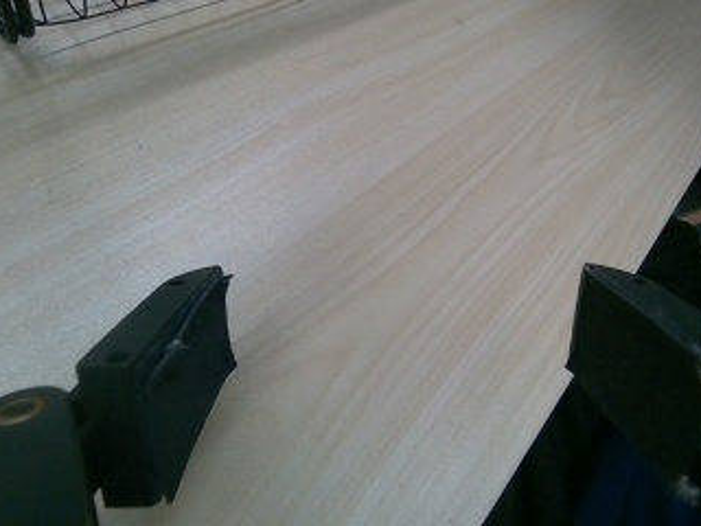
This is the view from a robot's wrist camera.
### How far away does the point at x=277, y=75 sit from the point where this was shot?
about 18.2 cm

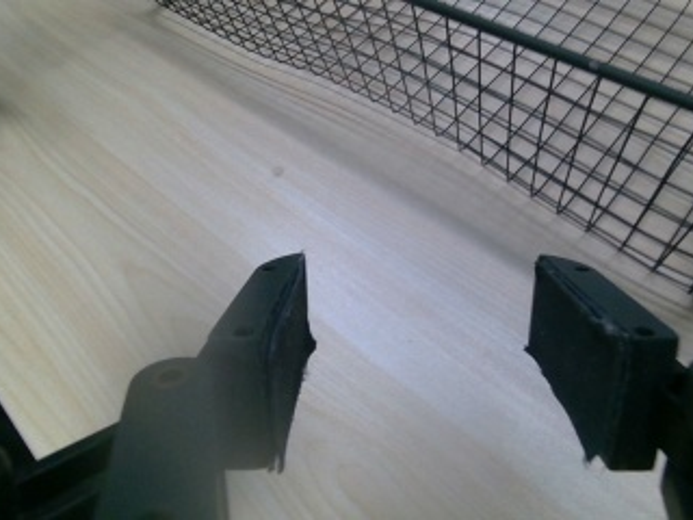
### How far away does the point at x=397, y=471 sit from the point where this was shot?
about 15.4 cm

